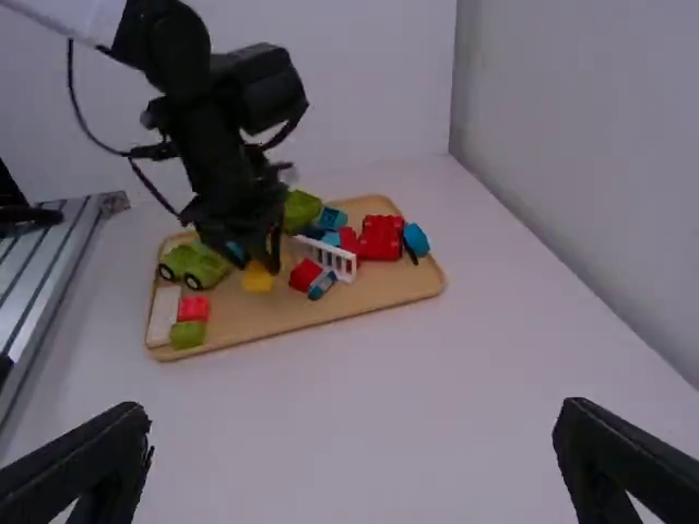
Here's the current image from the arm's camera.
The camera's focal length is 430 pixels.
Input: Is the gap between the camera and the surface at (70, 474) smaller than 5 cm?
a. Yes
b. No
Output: b
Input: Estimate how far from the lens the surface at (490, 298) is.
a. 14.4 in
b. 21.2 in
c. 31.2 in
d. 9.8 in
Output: b
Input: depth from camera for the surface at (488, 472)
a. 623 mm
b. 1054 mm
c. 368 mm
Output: c
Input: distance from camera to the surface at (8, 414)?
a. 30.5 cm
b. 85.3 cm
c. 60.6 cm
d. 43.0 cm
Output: d
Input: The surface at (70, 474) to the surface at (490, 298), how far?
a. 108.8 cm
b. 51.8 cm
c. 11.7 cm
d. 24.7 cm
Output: b
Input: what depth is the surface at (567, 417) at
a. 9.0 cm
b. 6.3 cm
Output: a
